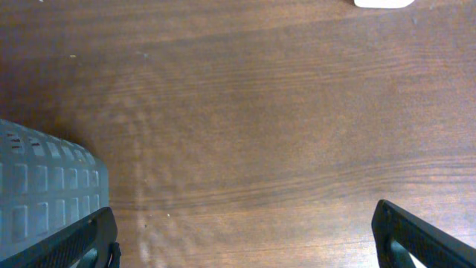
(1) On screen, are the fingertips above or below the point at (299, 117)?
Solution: Below.
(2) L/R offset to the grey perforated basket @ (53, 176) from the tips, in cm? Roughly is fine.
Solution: Left 18 centimetres.
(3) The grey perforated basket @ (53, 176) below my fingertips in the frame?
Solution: No.
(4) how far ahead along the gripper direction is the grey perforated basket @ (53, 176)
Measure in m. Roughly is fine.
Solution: Approximately 0.13 metres.
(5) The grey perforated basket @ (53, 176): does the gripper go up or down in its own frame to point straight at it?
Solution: Down.
